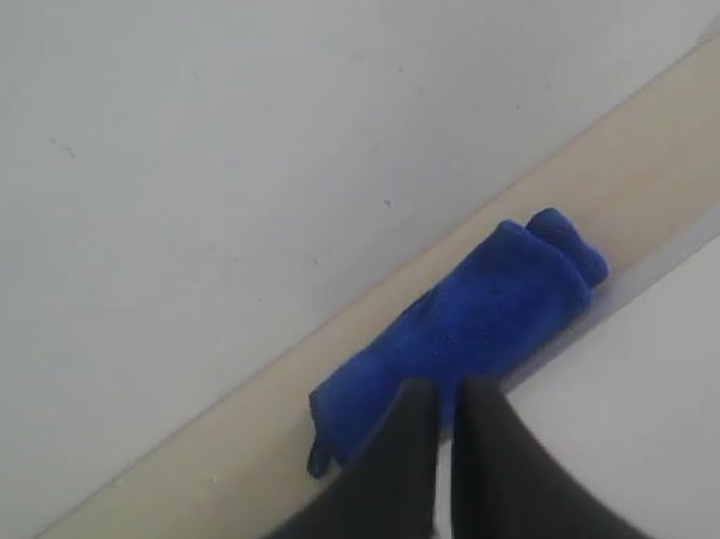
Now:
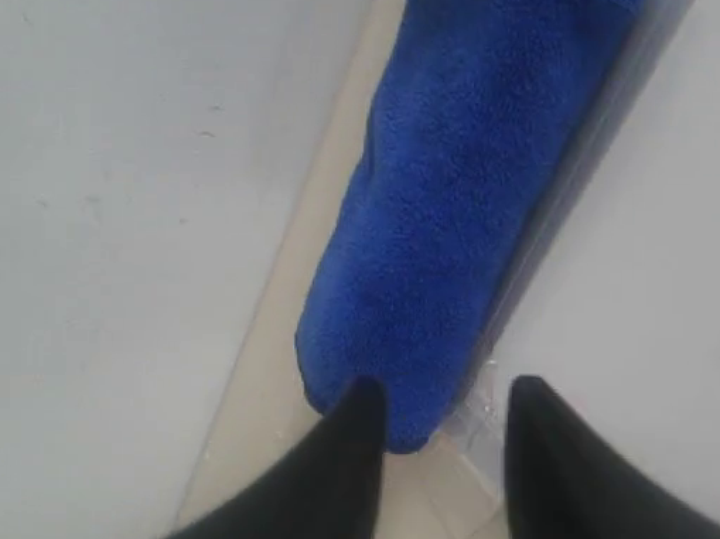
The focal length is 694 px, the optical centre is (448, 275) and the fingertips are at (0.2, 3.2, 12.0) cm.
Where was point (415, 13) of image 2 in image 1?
[482, 259]
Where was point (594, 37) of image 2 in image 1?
[566, 308]
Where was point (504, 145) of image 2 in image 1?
[512, 332]
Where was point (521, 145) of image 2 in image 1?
[519, 336]
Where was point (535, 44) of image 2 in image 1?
[544, 298]
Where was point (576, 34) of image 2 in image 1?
[562, 303]
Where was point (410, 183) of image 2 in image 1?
[454, 330]
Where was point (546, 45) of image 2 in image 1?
[548, 301]
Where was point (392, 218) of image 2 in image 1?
[434, 343]
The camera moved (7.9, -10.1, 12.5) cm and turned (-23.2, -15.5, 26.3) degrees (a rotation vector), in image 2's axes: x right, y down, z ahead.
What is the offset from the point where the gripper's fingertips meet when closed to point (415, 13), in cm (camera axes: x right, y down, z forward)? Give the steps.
In image 1: (482, 259)
Lens distortion: small
With the camera's turn undone = (482, 259) rotated by (23.2, 15.5, -26.3) degrees = (603, -105)
Disparity in x = 603 − 415 = 188 px
Pixels from centre = 603 − 448 = 155 px
Depth = (focal length × move right − pixels from centre × move ahead) ÷ disparity = (694 × 7.9 − 155 × 12.5) ÷ 188 = (5482.6 − 1937.5) ÷ 188 = 3545.1 ÷ 188 = 18.9 cm
Right of the camera = (x − centre x) × depth ÷ focal length = (415 − 448) × 18.9 ÷ 694 = -0.9 cm
Down from the camera = (y − centre y) × depth ÷ focal length = (13 − 275) × 18.9 ÷ 694 = -7.1 cm
Offset = (right, down, depth) − fingertips = (-0.9, -7.1, 18.9) − (0.2, 3.2, 12.0) = (-1.1, -10.3, 6.9) cm
Between the fingers? no
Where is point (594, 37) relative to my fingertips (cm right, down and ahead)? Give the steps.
In image 1: (566, 308)
Lens distortion: small
With the camera's turn undone = (566, 308) rotated by (23.2, 15.5, -26.3) degrees = (720, -103)
Disparity in y = -103 − 37 = -140 px
Pixels from centre = -103 − 275 = -378 px
Depth = (focal length × move down − pixels from centre × move ahead) ÷ disparity = (694 × (-10.1) − (-378) × 12.5) ÷ (-140) = (-7009.4 − (-4725)) ÷ (-140) = -2284.4 ÷ (-140) = 16.3 cm
Right of the camera = (x − centre x) × depth ÷ focal length = (594 − 448) × 16.3 ÷ 694 = 3.4 cm
Down from the camera = (y − centre y) × depth ÷ focal length = (37 − 275) × 16.3 ÷ 694 = -5.6 cm
Offset = (right, down, depth) − fingertips = (3.4, -5.6, 16.3) − (0.2, 3.2, 12.0) = (3.2, -8.8, 4.3) cm
Between the fingers? no
